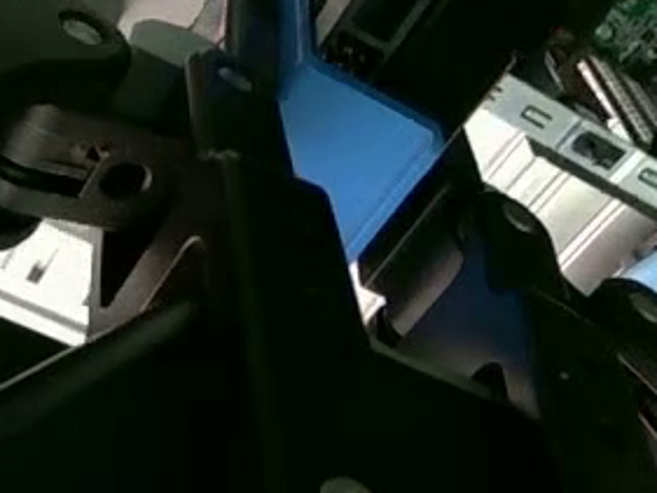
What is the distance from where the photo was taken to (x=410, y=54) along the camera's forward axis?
0.13 meters

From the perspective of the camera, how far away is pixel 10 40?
0.10 meters

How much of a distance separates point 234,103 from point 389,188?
0.03 m

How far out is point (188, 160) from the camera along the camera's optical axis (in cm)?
10.7

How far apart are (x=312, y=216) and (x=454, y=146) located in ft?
0.17

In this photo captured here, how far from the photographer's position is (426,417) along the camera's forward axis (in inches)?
3.41

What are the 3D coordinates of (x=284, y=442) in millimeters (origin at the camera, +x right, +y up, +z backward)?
(-3, -14, -71)

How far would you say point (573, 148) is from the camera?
0.34 m

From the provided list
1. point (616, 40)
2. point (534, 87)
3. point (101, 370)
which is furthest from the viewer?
point (616, 40)

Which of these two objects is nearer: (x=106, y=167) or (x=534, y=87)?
(x=106, y=167)

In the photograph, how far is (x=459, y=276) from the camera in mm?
124

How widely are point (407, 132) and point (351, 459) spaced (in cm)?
6.7

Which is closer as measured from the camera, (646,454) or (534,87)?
(646,454)

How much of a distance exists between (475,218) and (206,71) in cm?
4.1

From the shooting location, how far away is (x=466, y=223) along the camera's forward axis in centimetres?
12.8

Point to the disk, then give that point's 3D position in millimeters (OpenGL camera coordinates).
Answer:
(379, 150), at (7, 14, -132)

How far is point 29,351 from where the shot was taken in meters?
1.38

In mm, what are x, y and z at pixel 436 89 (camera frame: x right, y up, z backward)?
(16, 23, -135)
